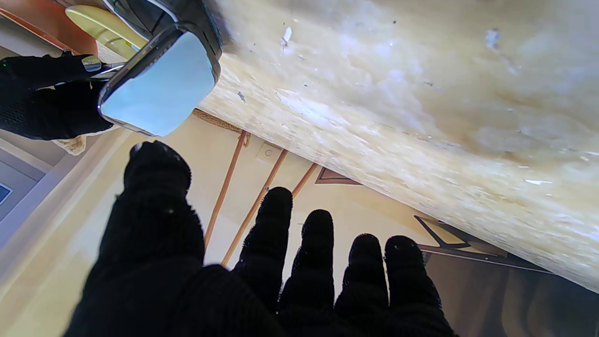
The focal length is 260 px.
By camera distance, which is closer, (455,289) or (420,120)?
(420,120)

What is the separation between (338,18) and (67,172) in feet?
2.187

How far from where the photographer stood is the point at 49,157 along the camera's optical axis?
53.9cm

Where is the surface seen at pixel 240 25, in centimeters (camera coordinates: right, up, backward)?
(-3.2, 8.4, -14.5)

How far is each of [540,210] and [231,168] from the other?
0.498 metres

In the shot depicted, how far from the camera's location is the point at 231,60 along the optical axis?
0.659 ft

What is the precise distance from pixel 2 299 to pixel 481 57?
2.507 feet

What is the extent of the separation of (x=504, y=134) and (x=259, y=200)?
461 mm

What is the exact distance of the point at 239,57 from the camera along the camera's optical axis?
0.188 m

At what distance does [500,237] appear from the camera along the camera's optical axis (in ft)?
1.125

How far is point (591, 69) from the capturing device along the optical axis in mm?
75

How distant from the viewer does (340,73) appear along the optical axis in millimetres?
144

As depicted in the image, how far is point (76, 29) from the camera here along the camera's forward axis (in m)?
0.288

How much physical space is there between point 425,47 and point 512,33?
2.7 centimetres

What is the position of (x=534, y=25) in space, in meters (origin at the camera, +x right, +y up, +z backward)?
(0.067, 0.042, -0.071)

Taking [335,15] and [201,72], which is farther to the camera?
[201,72]

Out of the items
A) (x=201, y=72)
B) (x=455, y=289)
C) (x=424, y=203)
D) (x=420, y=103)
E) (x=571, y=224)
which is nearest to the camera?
(x=420, y=103)

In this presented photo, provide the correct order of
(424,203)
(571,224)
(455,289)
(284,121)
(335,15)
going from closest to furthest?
(335,15), (571,224), (284,121), (424,203), (455,289)

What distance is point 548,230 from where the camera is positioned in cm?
22.8

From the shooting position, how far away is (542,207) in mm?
188

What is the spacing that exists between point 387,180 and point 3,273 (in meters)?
0.714

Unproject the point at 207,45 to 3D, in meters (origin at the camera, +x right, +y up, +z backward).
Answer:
(-0.052, 0.074, -0.149)
